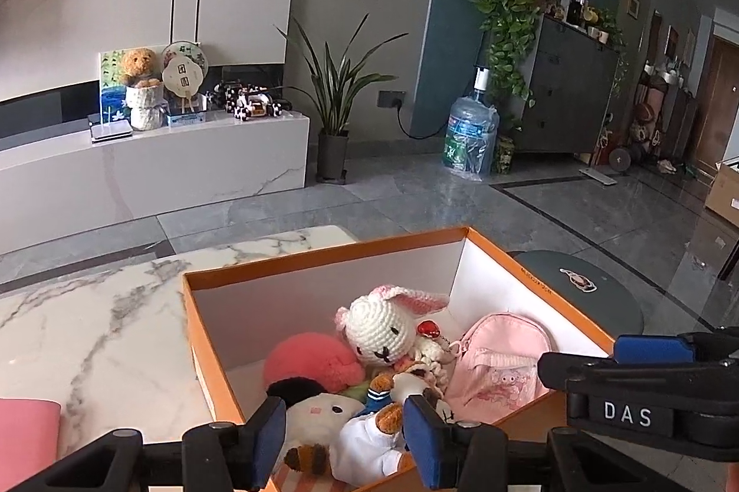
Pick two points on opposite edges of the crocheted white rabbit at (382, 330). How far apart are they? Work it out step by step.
Actual size ≈ 8.5 cm
Edge pixels: (335, 322), (433, 340)
Size in the image = √((433 − 335)² + (340 − 322)²) = 100 px
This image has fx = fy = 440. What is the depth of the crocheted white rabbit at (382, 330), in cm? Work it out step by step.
Distance from the camera = focal length × actual size / size in the image = 440 × 8.5 / 100 = 37.4 cm
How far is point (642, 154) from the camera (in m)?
3.615
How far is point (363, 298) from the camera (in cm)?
36.1
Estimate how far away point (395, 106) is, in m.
2.170
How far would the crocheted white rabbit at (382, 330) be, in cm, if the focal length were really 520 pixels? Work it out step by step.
Distance from the camera = focal length × actual size / size in the image = 520 × 8.5 / 100 = 44.2 cm
